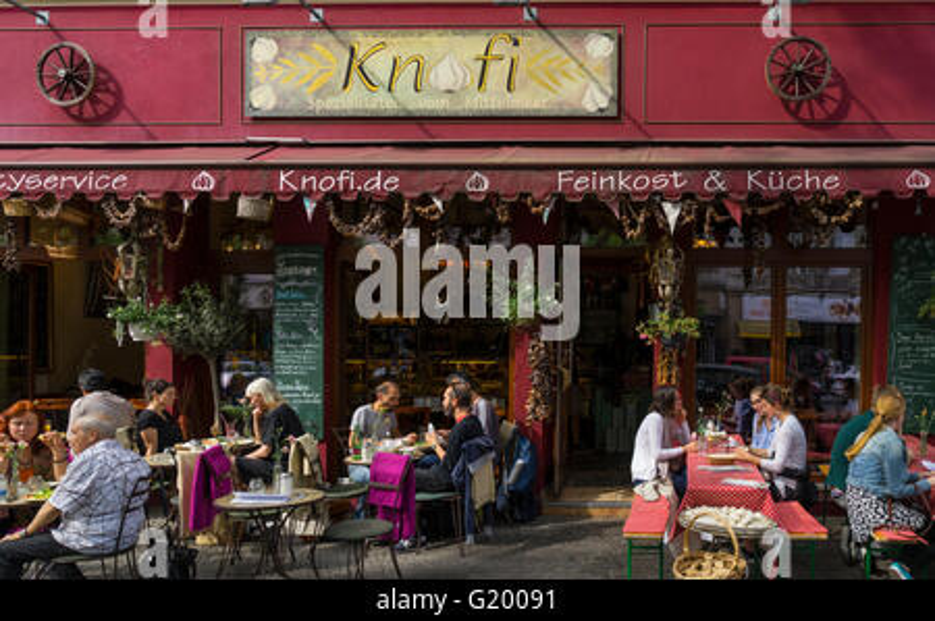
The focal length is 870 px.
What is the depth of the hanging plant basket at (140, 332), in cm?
954.7
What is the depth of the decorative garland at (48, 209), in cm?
923.4
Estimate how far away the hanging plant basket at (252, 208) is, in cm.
939.5
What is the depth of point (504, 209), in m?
9.207
